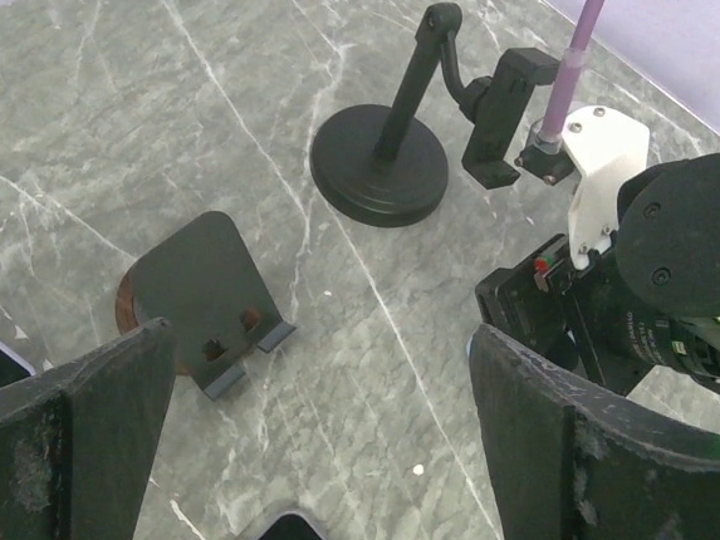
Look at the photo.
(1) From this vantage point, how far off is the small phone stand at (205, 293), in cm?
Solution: 30.7 cm.
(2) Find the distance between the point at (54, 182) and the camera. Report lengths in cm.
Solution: 37.1 cm.
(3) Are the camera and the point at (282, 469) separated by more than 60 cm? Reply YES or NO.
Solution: NO.
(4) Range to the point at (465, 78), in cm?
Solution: 51.5 cm.
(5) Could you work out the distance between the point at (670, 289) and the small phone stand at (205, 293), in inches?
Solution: 9.0 in.
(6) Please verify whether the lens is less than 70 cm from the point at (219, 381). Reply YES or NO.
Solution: YES.
